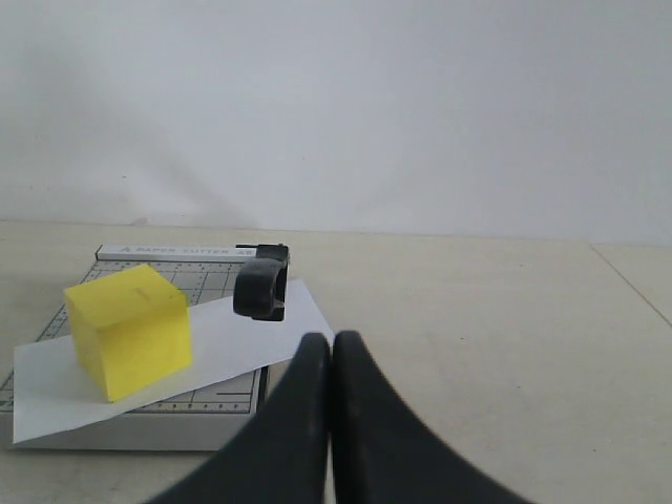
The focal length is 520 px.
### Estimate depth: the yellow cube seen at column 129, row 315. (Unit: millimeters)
I'd estimate 337mm.

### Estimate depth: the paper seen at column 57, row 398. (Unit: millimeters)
I'd estimate 348mm.

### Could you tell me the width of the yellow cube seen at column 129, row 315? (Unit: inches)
Just about 3.2in.

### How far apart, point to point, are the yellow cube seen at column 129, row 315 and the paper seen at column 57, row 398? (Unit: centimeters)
7.8cm

